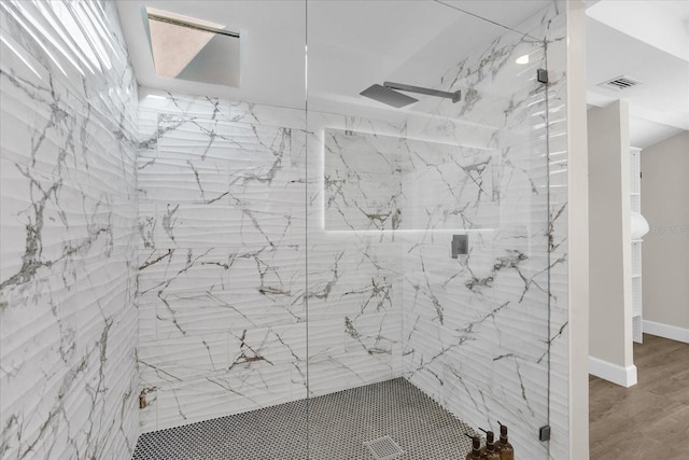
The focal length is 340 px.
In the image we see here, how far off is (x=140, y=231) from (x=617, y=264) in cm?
350

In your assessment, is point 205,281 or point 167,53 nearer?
point 167,53

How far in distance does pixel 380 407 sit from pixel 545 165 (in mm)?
1403

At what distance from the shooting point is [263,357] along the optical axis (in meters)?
2.26

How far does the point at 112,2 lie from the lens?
1.49 metres

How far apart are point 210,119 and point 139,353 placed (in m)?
1.51

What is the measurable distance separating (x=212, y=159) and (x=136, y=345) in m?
1.21

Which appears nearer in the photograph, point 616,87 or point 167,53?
point 167,53

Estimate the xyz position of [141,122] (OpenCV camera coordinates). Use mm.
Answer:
(-1253, -665, 2117)

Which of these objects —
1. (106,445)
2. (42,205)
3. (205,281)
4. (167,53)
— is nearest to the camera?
(42,205)

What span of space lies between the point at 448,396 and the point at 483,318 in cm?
42

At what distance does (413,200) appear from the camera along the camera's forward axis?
155 cm

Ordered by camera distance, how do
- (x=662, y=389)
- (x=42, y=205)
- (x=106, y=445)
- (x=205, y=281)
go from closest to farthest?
(x=42, y=205) < (x=106, y=445) < (x=205, y=281) < (x=662, y=389)

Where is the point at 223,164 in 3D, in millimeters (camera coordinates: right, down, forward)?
(-787, -427, 2229)

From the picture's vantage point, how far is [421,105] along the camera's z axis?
1.55 metres

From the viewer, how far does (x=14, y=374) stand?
0.74m

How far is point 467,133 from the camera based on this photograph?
5.43ft

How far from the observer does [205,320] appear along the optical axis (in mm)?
2217

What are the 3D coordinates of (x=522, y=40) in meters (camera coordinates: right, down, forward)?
(0.89, -0.94, 1.71)

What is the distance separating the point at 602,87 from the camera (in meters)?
2.55

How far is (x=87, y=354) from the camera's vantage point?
1.19 metres

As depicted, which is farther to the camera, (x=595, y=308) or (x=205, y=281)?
(x=595, y=308)

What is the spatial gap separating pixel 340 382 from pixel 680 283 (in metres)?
4.33
